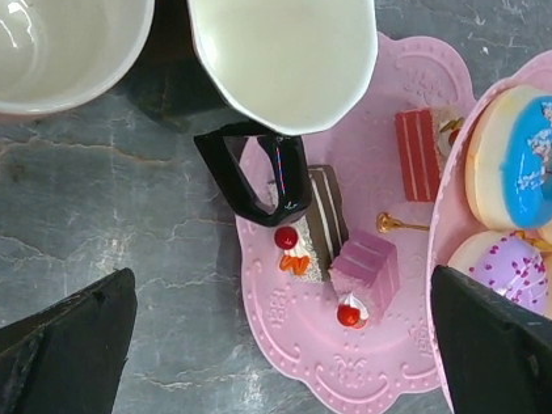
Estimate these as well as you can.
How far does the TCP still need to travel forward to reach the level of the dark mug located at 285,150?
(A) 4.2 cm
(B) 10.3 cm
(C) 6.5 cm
C

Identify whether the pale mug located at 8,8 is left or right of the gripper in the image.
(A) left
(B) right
A

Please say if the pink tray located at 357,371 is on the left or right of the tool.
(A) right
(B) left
A

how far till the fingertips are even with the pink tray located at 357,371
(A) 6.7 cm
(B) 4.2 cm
A

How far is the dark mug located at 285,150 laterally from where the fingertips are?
Right: 0.1 cm.

